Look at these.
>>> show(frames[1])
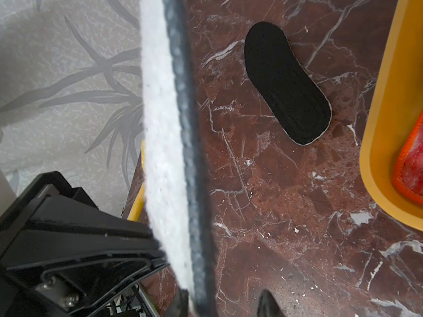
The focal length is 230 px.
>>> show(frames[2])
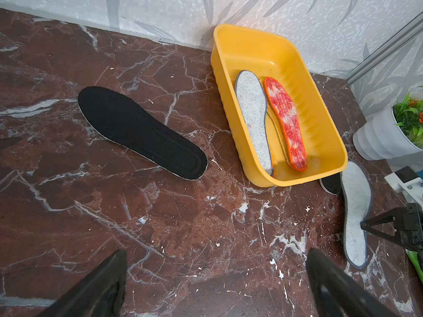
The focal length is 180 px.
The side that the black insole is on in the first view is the right.
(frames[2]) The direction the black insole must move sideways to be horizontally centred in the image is right.
